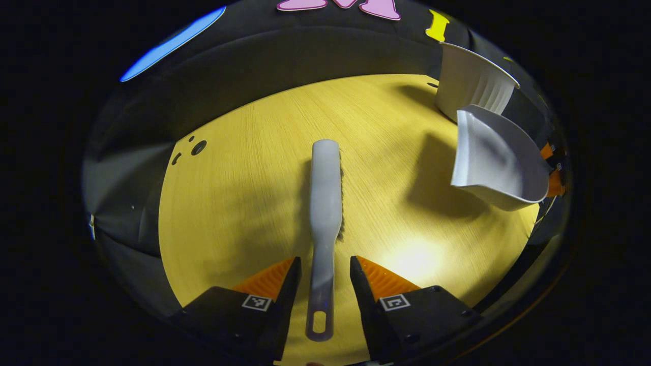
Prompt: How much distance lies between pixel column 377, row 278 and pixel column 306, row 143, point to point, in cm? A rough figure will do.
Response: 26

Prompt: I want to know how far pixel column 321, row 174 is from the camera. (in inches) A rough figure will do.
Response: 7

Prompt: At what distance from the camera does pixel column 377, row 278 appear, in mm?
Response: 98

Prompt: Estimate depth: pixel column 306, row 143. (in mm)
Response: 283

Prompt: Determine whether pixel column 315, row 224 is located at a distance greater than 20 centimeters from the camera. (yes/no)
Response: No

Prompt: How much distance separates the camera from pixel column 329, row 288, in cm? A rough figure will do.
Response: 12

